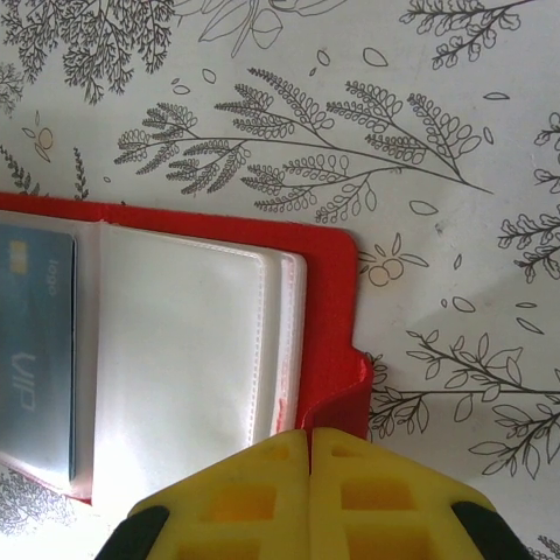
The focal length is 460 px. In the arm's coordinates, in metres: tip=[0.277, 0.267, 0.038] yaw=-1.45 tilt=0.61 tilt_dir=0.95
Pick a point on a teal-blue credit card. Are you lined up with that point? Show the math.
Teal-blue credit card: pixel (21, 267)
Where the gripper would land if it went straight down: (342, 424)
Gap right in the picture ≈ -0.112 m
Gap up in the picture ≈ 0.039 m
Picture right, in the arm's axes = (cos(yaw), sin(yaw)) = (cos(-1.45), sin(-1.45)) = (0.121, -0.993)
Picture up, in the arm's axes = (-sin(yaw), cos(yaw)) = (0.993, 0.121)
Move = gap right × picture right + gap up × picture up = -0.112 × (0.121, -0.993) + 0.039 × (0.993, 0.121) = (0.025, 0.116) m
Goal = tip + move = (0.277, 0.267) + (0.025, 0.116) = (0.302, 0.383) m
Distance to move = √(0.025² + 0.116²) = 0.119 m
Lined up (within 0.02 m)? 0.119 ≥ 0.02, so no
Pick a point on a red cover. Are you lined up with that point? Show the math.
Red cover: pixel (337, 372)
Where the gripper would land if it went straight down: (342, 424)
Gap right in the picture ≈ -0.004 m
Gap up in the picture ≈ 0.011 m
Picture right, in the arm's axes = (cos(yaw), sin(yaw)) = (cos(-1.45), sin(-1.45)) = (0.121, -0.993)
Picture up, in the arm's axes = (-sin(yaw), cos(yaw)) = (0.993, 0.121)
Move = gap right × picture right + gap up × picture up = -0.004 × (0.121, -0.993) + 0.011 × (0.993, 0.121) = (0.010, 0.005) m
Goal = tip + move = (0.277, 0.267) + (0.010, 0.005) = (0.287, 0.272) m
Distance to move = √(0.010² + 0.005²) = 0.011 m
Lined up (within 0.02 m)? 0.011 < 0.02, so yes
